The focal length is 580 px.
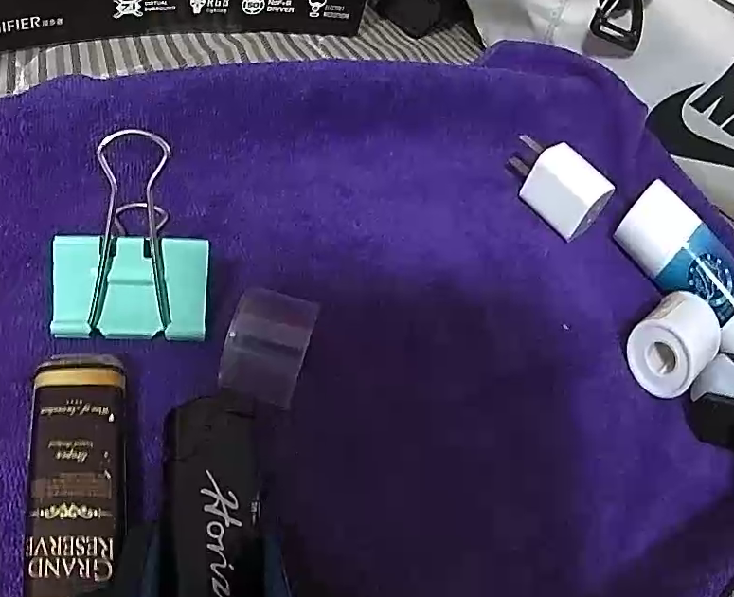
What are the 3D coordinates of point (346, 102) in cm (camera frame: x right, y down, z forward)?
(-0.5, -7.3, 21.0)

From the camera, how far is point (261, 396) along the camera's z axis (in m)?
0.139

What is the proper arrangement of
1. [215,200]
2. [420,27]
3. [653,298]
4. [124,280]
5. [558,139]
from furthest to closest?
[420,27]
[558,139]
[653,298]
[215,200]
[124,280]

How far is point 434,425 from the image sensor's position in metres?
0.157

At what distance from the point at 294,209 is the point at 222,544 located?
0.117 metres

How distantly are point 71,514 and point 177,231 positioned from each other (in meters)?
0.096

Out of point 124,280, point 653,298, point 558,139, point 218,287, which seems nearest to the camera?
point 124,280

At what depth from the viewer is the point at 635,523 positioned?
159 millimetres

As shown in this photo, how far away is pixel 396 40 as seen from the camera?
1.083 ft

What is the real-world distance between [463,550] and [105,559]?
8.7cm

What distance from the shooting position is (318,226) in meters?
0.192

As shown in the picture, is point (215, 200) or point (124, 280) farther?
point (215, 200)

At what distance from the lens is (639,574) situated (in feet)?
0.489

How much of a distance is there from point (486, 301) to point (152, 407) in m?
0.114

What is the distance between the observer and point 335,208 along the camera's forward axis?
0.655 ft

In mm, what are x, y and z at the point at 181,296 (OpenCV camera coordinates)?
(-48, -1, 145)

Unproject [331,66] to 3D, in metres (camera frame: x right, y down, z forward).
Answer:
(-0.009, -0.085, 0.203)

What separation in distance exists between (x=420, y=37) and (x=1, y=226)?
0.284 meters

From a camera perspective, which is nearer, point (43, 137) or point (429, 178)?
point (43, 137)

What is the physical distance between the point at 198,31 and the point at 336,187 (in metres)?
0.138

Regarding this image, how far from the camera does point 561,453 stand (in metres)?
0.166

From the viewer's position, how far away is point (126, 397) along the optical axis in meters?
0.127

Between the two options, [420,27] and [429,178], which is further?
[420,27]
